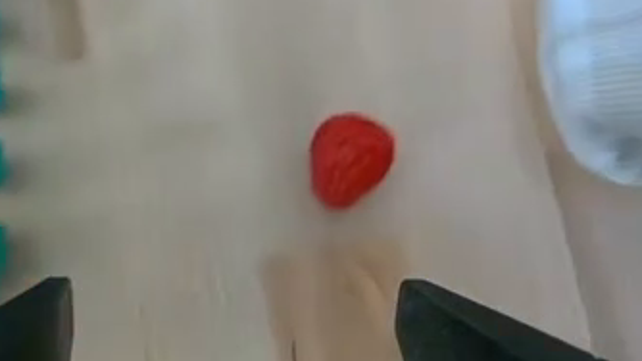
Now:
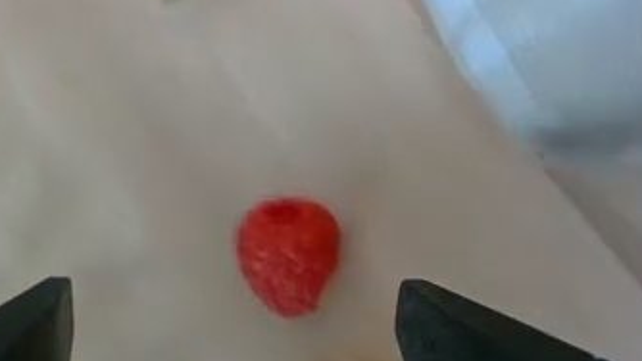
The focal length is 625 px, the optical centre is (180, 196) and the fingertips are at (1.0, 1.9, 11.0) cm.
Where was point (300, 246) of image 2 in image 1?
[360, 157]
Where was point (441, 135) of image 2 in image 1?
[495, 116]
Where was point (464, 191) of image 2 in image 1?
[494, 163]
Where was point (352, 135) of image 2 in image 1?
[432, 91]
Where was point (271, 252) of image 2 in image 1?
[338, 153]
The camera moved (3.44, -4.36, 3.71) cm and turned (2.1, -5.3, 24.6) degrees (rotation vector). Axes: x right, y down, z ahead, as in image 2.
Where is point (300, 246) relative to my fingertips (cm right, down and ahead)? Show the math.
Match in image 1: (360, 157)
Lens distortion: small
Without the rotation = (360, 157) rotated by (-2.1, 5.3, -24.6) degrees = (393, 93)
Shift in y = 93 - 246 = -153 px
Pixels from centre = 93 - 196 = -103 px
Depth = (focal length × move down - pixels from centre × move ahead) / shift = (625 × (-4.36) - (-103) × 3.71) / (-153) = (-2725 - (-382.13)) / (-153) = -2342.87 / (-153) = 15.3 cm
Right of the camera = (x - centre x) × depth / focal length = (300 - 180) × 15.3 / 625 = 2.9 cm
Down from the camera = (y - centre y) × depth / focal length = (246 - 196) × 15.3 / 625 = 1.2 cm
Offset = (right, down, depth) - fingertips = (2.9, 1.2, 15.3) - (1.0, 1.9, 11.0) = (1.9, -0.7, 4.3) cm
If I closed now, would that point be between the fingertips? no
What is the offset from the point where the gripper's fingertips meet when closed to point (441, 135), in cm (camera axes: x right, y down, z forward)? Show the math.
Match in image 1: (495, 116)
Lens distortion: small
Without the rotation = (495, 116) rotated by (-2.1, 5.3, -24.6) degrees = (506, -6)
Shift in y = -6 - 135 = -141 px
Pixels from centre = -6 - 196 = -202 px
Depth = (focal length × move down - pixels from centre × move ahead) / shift = (625 × (-4.36) - (-202) × 3.71) / (-141) = (-2725 - (-749.42)) / (-141) = -1975.58 / (-141) = 14.0 cm
Right of the camera = (x - centre x) × depth / focal length = (441 - 180) × 14.0 / 625 = 5.8 cm
Down from the camera = (y - centre y) × depth / focal length = (135 - 196) × 14.0 / 625 = -1.4 cm
Offset = (right, down, depth) - fingertips = (5.8, -1.4, 14.0) - (1.0, 1.9, 11.0) = (4.8, -3.3, 3.0) cm
If I closed now, would that point be between the fingertips? no
